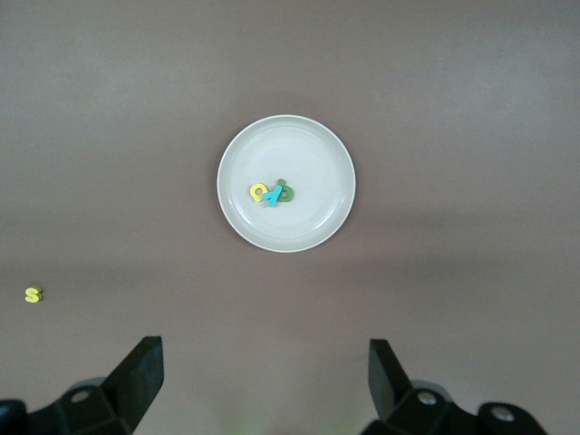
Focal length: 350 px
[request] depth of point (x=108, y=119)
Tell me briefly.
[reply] That's 49.4 centimeters.
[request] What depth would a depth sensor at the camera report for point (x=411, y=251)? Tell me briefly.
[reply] It's about 55.8 centimeters away.
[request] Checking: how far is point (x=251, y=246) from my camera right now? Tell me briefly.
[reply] About 54.6 centimeters.
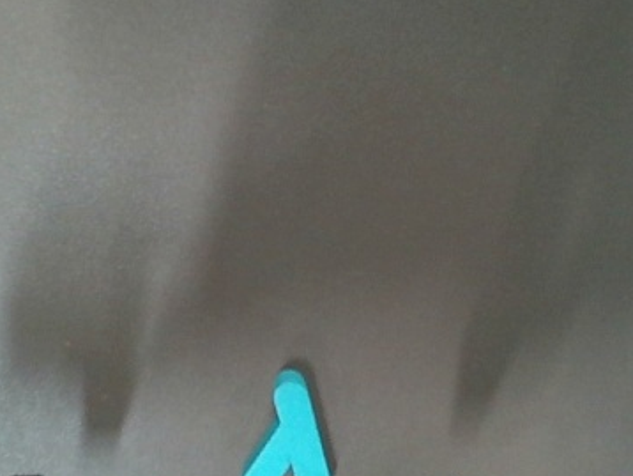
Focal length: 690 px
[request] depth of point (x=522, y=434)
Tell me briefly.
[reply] That's 18.5 centimeters.
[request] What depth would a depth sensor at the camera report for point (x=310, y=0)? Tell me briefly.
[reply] It's about 15.9 centimeters away.
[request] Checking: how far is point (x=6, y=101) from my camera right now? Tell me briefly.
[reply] About 15.6 centimeters.
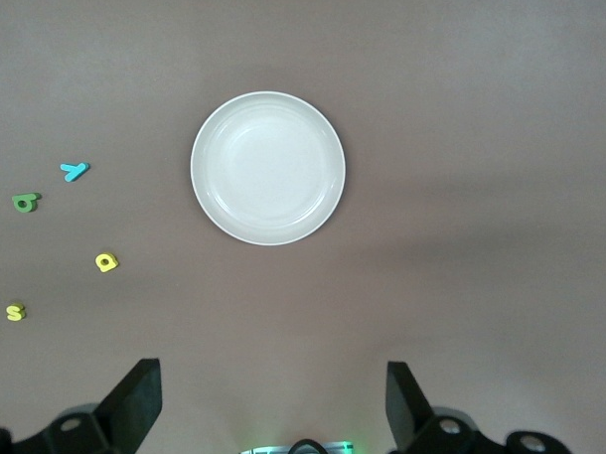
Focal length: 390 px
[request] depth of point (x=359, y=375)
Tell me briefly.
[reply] That's 61.8 centimeters.
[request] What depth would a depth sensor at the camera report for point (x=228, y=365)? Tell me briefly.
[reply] It's about 60.5 centimeters away.
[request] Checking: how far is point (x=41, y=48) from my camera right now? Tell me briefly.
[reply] About 46.7 centimeters.
